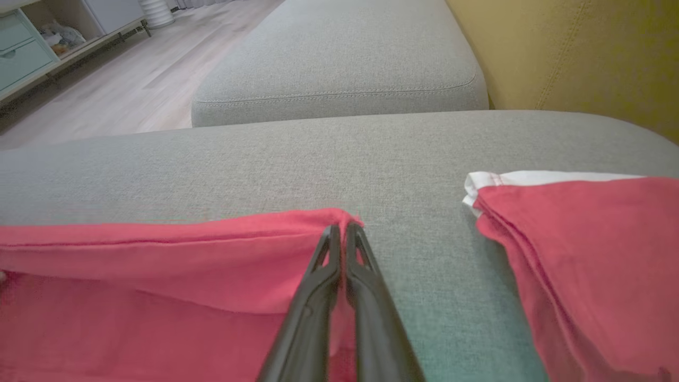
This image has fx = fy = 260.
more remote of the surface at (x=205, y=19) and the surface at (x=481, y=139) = the surface at (x=205, y=19)
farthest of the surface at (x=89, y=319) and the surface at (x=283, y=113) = the surface at (x=283, y=113)
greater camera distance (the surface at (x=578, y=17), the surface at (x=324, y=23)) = the surface at (x=324, y=23)
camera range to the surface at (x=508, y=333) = 0.13 m
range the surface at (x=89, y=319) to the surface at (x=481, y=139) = 0.33 m
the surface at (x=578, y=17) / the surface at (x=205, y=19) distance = 3.10 m
